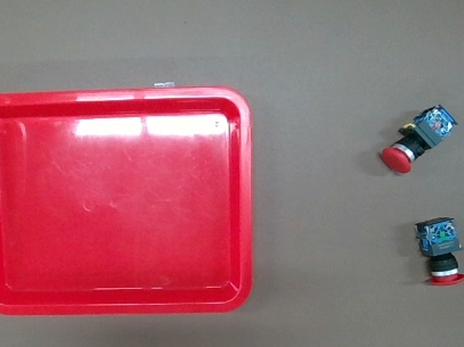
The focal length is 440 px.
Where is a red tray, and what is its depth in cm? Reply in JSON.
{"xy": [112, 195], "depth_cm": 54.9}
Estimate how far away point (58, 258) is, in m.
0.564
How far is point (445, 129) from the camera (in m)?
0.501
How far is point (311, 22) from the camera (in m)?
0.511
